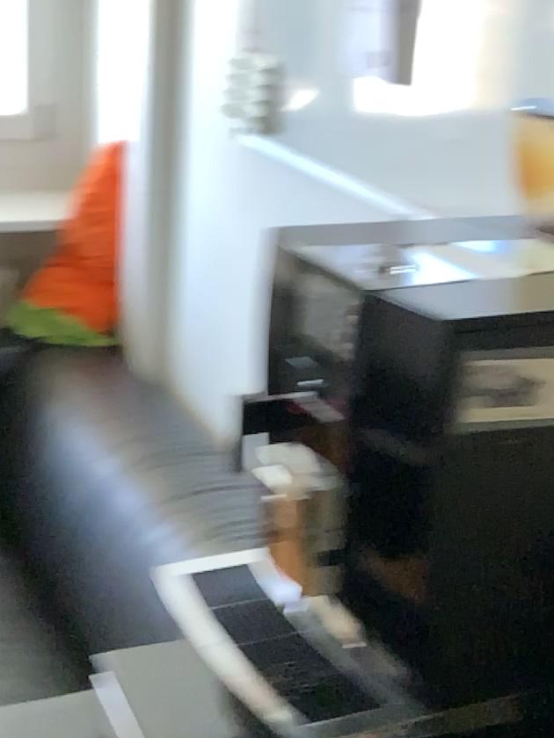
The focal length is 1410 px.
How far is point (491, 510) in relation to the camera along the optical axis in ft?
3.66

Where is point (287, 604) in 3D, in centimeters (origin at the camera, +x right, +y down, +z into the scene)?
(1, 20, 120)

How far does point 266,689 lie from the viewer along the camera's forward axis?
118cm

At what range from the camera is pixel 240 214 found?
248 cm

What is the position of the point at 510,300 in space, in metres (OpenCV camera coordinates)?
(0.18, -0.05, 1.06)

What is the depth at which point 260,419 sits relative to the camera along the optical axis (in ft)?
3.85

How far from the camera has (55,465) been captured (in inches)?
105

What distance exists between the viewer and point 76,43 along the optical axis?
3520 millimetres

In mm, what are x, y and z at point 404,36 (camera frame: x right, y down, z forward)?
(172, -445, 1856)

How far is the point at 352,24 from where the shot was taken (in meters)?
1.99

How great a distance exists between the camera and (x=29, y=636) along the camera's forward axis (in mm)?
2496

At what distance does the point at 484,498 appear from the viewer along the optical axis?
1112 millimetres
